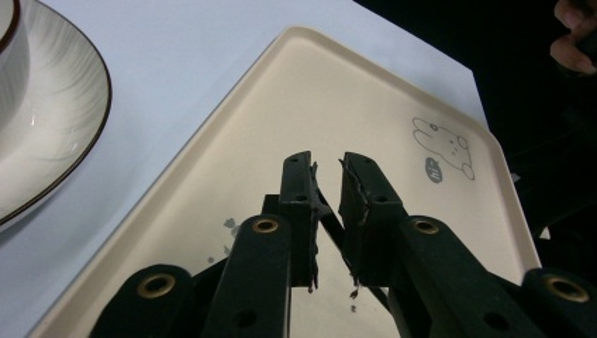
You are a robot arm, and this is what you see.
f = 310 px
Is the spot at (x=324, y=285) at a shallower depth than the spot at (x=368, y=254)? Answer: no
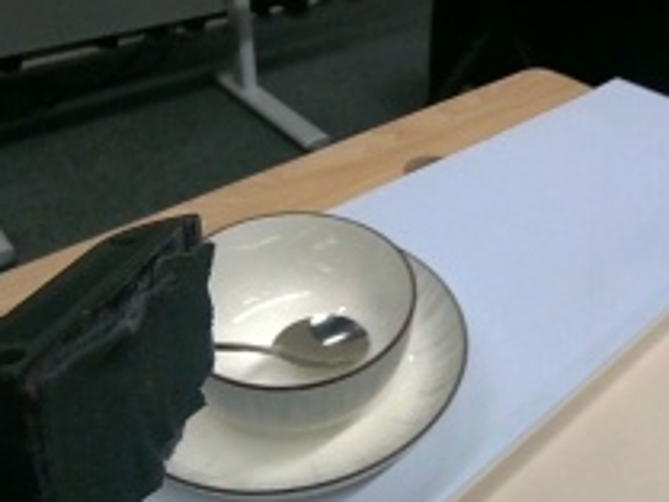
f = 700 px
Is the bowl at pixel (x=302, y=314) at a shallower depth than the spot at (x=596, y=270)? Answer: yes
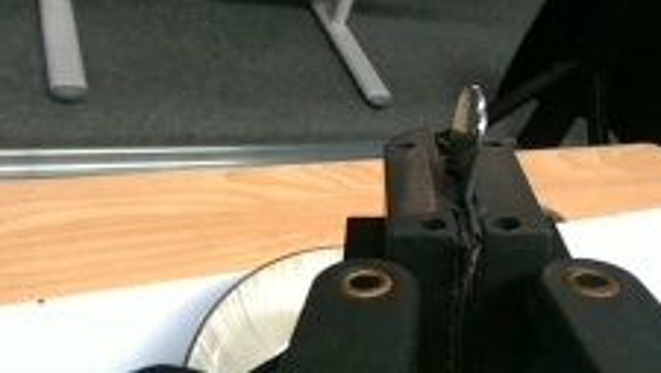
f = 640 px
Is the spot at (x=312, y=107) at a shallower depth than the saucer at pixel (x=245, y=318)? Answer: no
